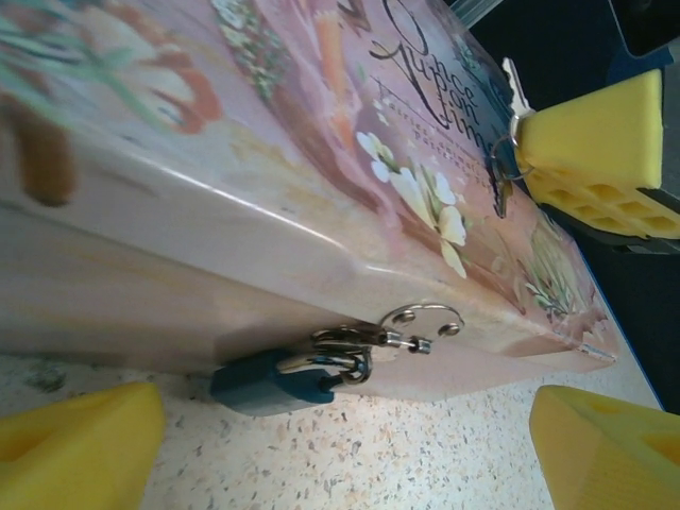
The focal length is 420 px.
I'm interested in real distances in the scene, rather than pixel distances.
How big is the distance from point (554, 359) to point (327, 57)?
0.373 ft

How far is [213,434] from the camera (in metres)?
0.12

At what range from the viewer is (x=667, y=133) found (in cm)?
11.8

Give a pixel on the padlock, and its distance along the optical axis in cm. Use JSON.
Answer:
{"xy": [261, 383], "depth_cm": 10.4}

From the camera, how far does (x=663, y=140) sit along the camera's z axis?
11.8 cm

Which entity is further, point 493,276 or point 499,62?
point 499,62

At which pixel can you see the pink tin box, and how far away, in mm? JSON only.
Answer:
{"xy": [267, 126], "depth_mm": 63}

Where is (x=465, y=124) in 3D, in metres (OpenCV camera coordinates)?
(0.044, -0.045, 0.144)

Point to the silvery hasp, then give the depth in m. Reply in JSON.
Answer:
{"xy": [425, 318], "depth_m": 0.086}

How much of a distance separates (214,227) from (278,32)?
0.150ft

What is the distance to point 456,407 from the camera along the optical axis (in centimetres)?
21.7

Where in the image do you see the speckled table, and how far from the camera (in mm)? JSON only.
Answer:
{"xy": [425, 457], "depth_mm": 184}

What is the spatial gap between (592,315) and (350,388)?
95 millimetres

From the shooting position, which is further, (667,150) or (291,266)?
(667,150)

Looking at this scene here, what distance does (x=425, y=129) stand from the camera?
112mm

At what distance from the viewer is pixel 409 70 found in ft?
0.41

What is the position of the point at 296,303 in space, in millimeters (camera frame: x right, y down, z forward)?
(-8, 9, 78)

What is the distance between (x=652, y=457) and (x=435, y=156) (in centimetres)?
7.6

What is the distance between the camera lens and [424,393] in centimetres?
17.6

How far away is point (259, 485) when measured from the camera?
127mm

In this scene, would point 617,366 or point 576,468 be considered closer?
point 576,468
